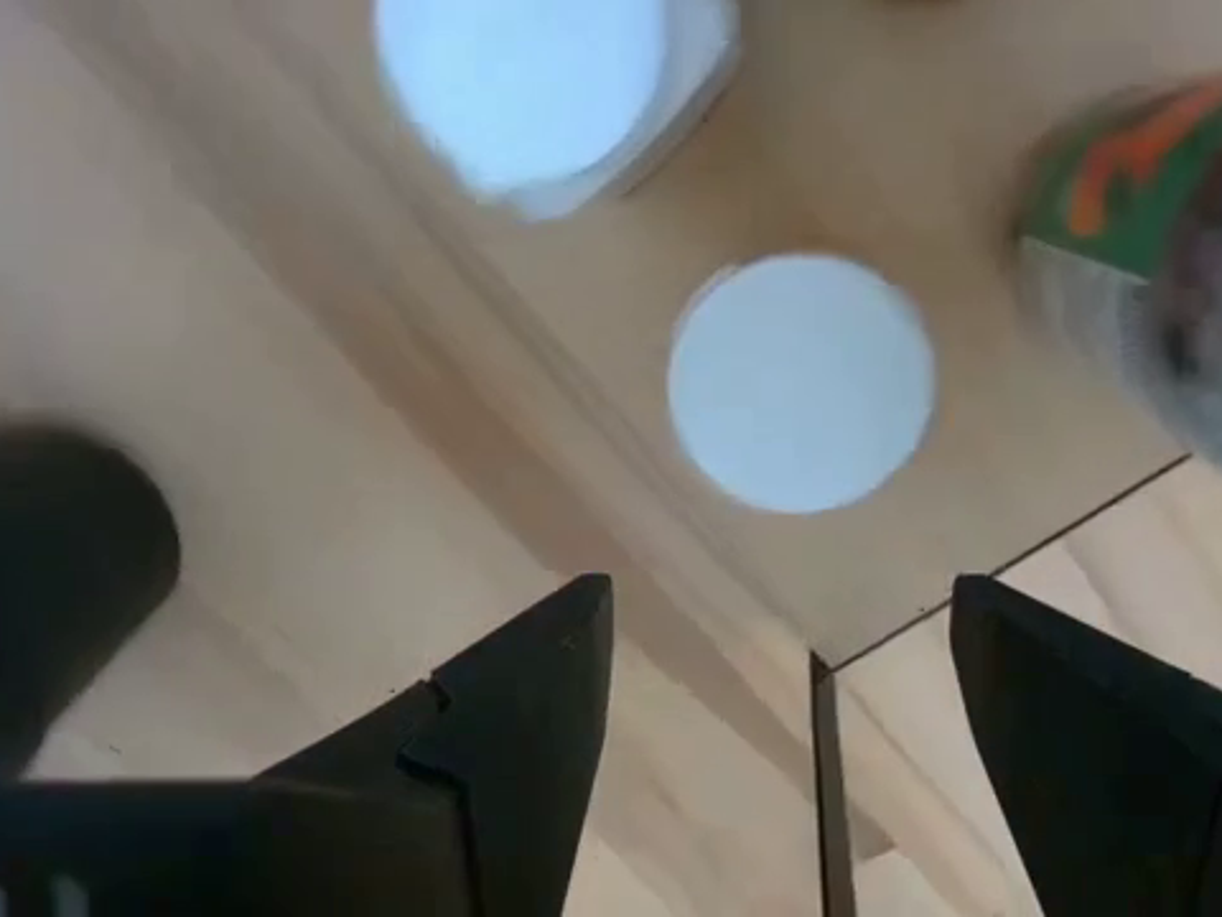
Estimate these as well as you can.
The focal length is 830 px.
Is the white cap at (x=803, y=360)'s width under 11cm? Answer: yes
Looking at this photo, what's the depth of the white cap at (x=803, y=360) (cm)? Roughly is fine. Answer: 14
